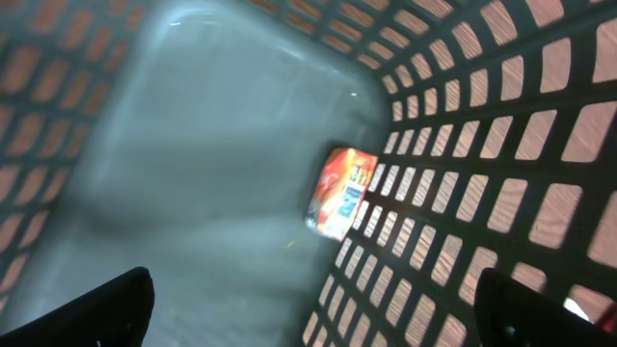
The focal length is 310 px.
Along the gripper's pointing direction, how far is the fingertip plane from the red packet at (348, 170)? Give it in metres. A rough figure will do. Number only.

0.15

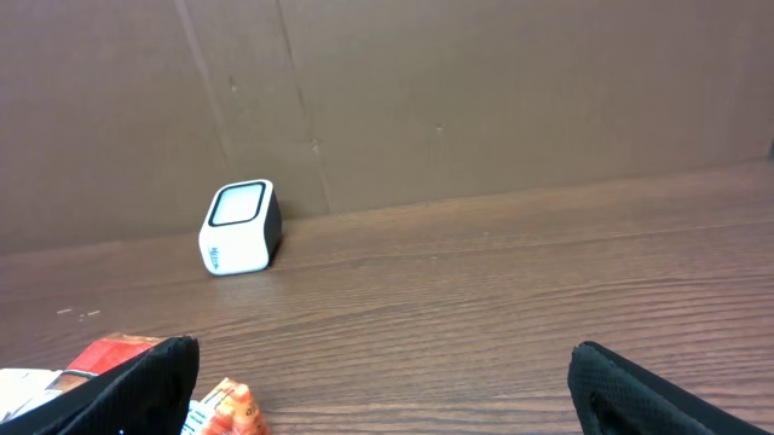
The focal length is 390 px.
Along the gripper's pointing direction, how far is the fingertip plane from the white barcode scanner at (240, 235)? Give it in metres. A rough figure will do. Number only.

0.38

